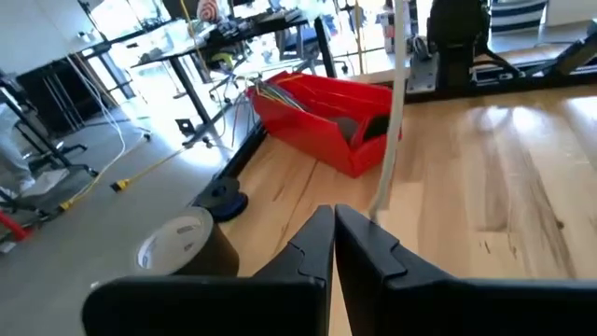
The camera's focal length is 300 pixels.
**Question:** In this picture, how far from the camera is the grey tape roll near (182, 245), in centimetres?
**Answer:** 36.3 cm

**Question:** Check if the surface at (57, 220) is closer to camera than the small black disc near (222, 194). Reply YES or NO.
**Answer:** NO

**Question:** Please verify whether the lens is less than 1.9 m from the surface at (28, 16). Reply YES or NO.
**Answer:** NO

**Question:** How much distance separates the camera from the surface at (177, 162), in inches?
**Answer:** 110.9 in

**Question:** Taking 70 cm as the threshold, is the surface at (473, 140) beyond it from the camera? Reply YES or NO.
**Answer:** NO

